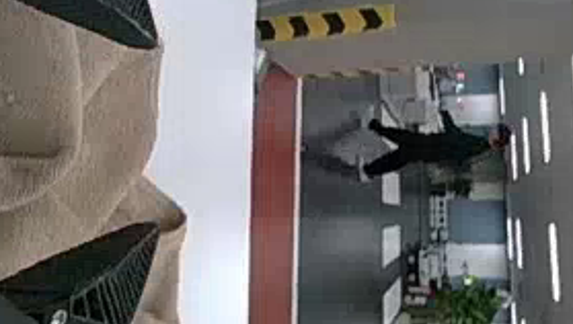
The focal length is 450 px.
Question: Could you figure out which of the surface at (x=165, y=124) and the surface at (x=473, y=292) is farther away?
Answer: Measured from the camera, the farther of the surface at (x=165, y=124) and the surface at (x=473, y=292) is the surface at (x=473, y=292).

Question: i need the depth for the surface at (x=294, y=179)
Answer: The surface at (x=294, y=179) sits 321 cm from the camera.

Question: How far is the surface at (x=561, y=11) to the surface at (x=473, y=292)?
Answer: Between the surface at (x=561, y=11) and the surface at (x=473, y=292), the distance is 784 cm.

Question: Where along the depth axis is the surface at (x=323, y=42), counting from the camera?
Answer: The surface at (x=323, y=42) is at a depth of 242 cm.

